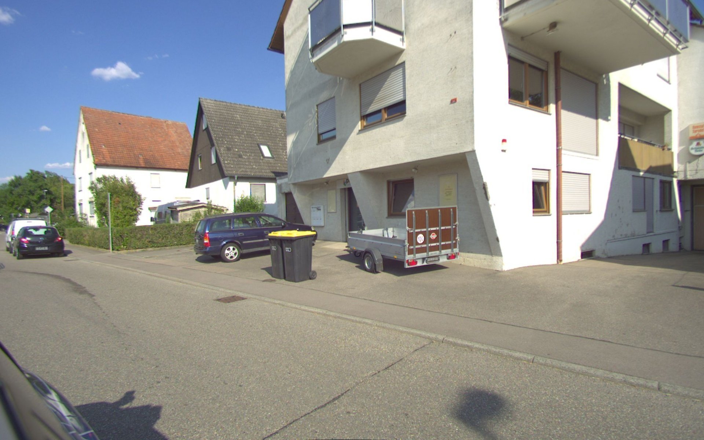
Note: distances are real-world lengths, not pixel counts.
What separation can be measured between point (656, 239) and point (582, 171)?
7291 mm

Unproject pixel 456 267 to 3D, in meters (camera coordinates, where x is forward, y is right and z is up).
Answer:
(9.17, 2.76, -1.18)

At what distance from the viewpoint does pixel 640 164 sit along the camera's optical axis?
1365cm

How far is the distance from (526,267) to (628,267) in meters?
3.18

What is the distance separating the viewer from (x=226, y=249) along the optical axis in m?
11.5

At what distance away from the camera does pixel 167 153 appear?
39.9 m

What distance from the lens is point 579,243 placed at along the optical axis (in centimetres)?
1061

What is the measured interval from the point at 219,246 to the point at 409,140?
21.3 feet

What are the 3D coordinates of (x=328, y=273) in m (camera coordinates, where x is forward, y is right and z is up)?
(8.90, -0.44, -1.30)

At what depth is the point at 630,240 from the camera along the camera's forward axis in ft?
42.7

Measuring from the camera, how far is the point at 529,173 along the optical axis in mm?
8976

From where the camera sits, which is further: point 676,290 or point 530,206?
point 530,206

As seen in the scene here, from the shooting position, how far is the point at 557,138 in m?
9.79

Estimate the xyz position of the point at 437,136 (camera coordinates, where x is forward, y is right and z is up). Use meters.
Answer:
(8.62, 2.13, 1.89)

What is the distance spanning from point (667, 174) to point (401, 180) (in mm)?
12912

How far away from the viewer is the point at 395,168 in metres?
10.7

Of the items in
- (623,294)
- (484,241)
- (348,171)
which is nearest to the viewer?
(623,294)

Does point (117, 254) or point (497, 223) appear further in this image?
point (117, 254)

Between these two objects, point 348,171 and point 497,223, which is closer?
point 497,223

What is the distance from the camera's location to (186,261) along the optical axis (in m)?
12.9

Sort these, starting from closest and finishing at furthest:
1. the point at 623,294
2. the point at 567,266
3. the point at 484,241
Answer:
the point at 623,294
the point at 484,241
the point at 567,266

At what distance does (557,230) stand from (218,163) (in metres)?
21.6

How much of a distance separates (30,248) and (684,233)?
29.9 m
